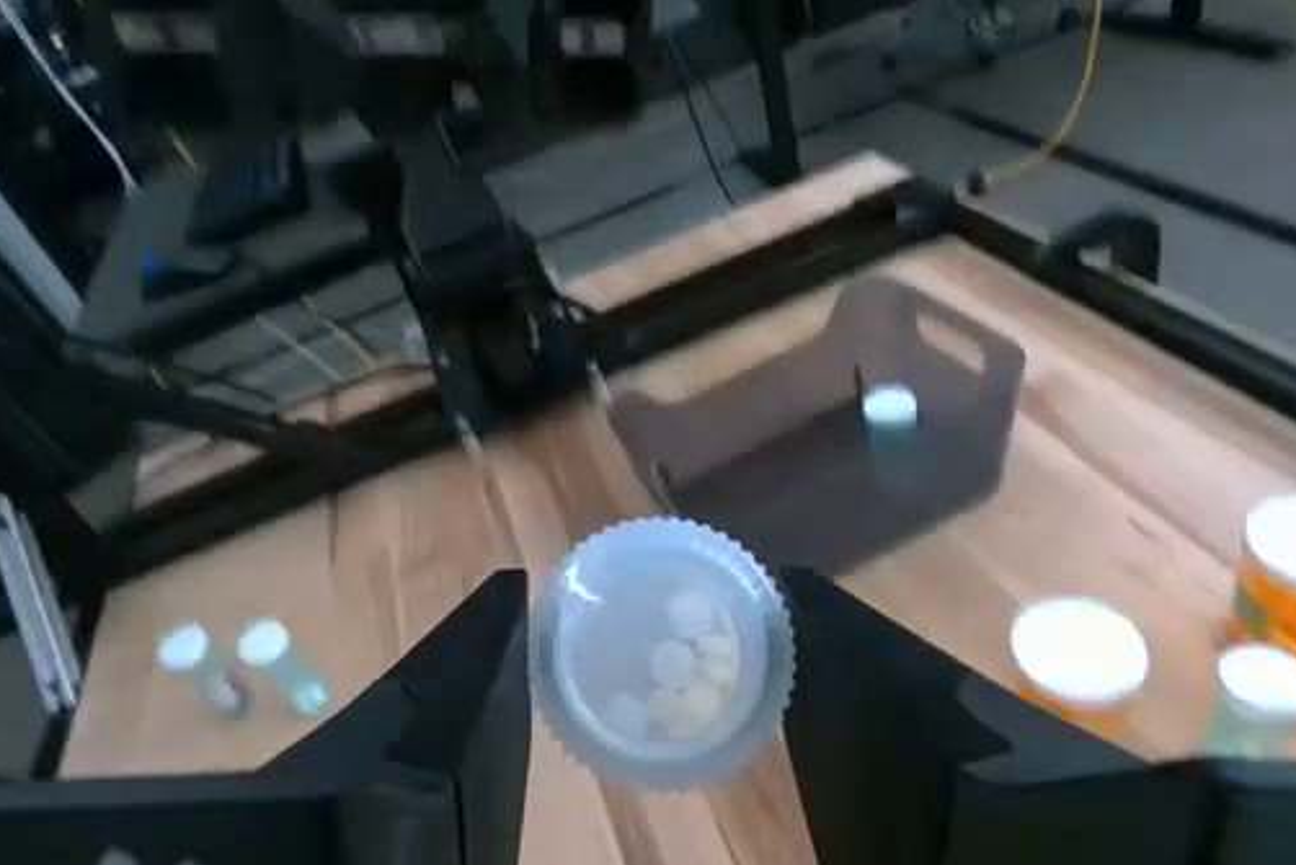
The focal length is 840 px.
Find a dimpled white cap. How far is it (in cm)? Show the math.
Location: (1268, 682)
Endpoints: (1266, 646), (1266, 716)
Size in pixels = 716 - 646 = 70 px
Actual size ≈ 2.5 cm
Depth = focal length × actual size / size in pixels = 840 × 2.5 / 70 = 30.0 cm
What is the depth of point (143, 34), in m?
0.252
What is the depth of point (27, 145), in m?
2.993
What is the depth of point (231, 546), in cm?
62.9
